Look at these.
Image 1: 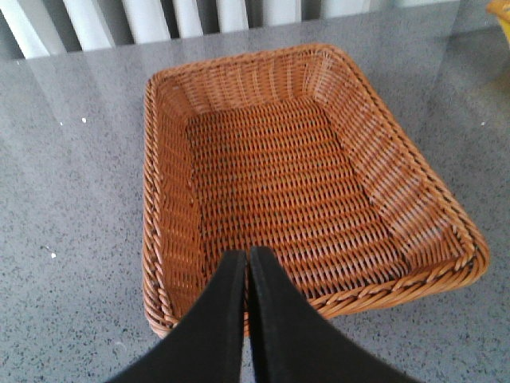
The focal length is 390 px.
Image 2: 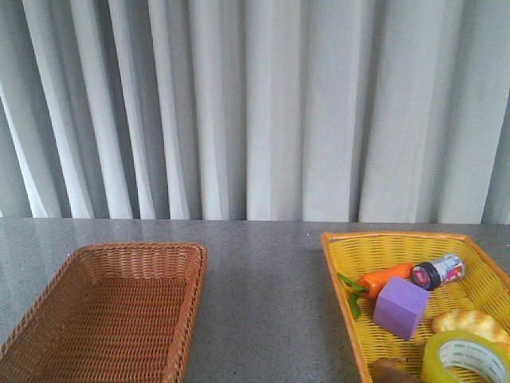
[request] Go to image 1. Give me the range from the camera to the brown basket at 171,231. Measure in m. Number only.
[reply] 0.320
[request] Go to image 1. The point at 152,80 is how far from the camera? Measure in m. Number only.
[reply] 0.450
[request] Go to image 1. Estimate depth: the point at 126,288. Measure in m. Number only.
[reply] 0.343
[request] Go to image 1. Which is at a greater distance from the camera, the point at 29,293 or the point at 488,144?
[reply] point at 488,144
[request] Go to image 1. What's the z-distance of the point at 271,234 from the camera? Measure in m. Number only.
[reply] 0.359
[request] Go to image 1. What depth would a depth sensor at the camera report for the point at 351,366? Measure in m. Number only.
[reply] 0.061
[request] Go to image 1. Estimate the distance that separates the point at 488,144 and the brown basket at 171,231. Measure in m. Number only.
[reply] 0.360
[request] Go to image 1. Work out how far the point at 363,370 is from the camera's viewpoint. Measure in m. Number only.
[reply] 0.059
